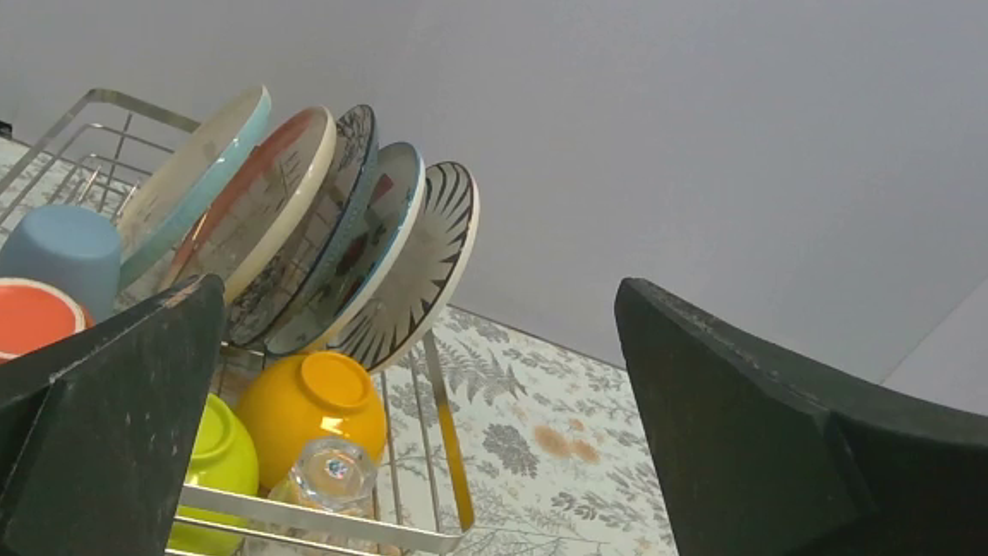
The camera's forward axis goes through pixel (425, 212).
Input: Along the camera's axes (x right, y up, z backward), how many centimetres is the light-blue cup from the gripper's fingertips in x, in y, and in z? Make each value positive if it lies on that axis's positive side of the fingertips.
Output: (-19.3, -0.1, -21.4)
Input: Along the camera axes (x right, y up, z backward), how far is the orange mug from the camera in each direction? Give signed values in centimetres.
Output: (-19.5, -4.9, -30.7)
